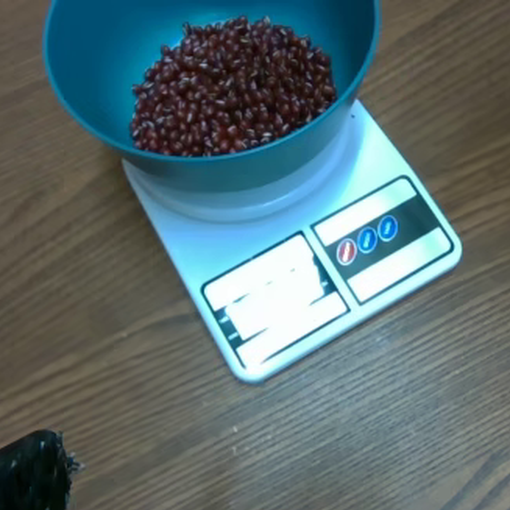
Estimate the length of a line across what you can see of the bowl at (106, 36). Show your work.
Physical size ≈ 14.0 cm
Edge pixels: (56, 95), (354, 95)
Size in the image = 354 − 56 = 298 px
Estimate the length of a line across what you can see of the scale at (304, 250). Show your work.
Physical size ≈ 15.1 cm
Edge pixels: (181, 278), (400, 154)
Size in the image = √((400 − 181)² + (278 − 154)²) = 252 px
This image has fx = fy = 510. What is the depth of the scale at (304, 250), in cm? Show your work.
Depth = focal length × physical size / size in the image = 510 × 15.1 / 252 = 30.6 cm
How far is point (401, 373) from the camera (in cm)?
29.0
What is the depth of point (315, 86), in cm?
29.8
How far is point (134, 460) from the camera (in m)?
0.278
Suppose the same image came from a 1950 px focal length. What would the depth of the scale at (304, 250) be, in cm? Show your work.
Depth = focal length × physical size / size in the image = 1950 × 15.1 / 252 = 116.8 cm
